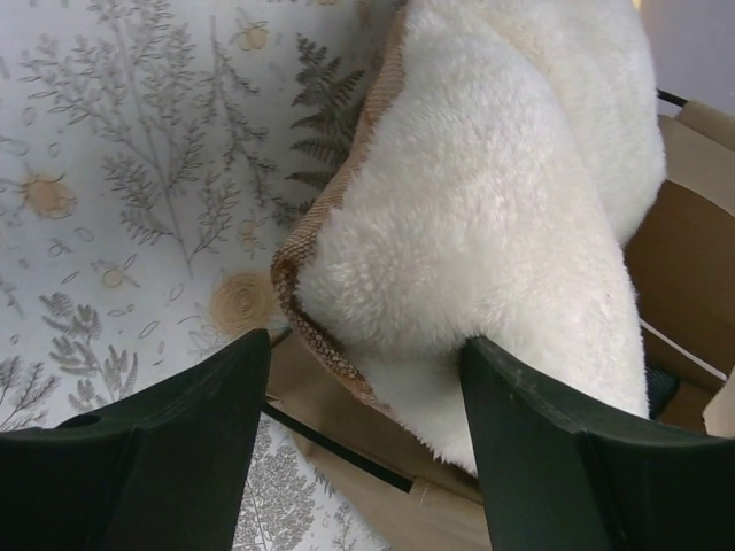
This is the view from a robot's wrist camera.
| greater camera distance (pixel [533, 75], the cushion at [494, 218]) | pixel [533, 75] |
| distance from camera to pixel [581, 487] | 6.4 cm |
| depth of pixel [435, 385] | 14.6 cm |
